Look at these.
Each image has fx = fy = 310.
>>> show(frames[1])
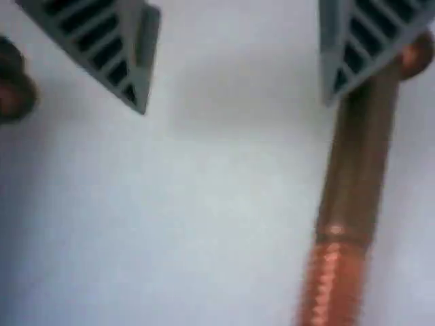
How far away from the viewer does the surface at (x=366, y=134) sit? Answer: 127 mm
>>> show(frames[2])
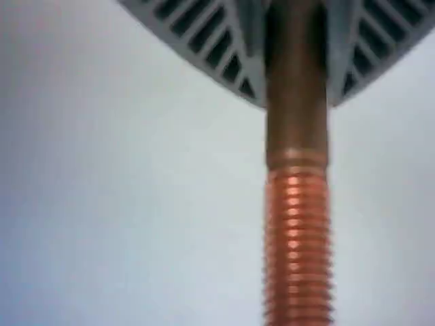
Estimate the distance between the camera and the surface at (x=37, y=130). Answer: 268 mm
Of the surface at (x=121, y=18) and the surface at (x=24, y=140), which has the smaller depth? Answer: the surface at (x=121, y=18)
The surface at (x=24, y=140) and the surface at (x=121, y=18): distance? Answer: 141 mm
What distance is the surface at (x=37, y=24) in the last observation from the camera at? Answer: 235 mm
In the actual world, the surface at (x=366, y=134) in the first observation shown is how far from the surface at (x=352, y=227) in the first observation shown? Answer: 39 mm
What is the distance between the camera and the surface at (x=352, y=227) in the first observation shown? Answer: 124 mm
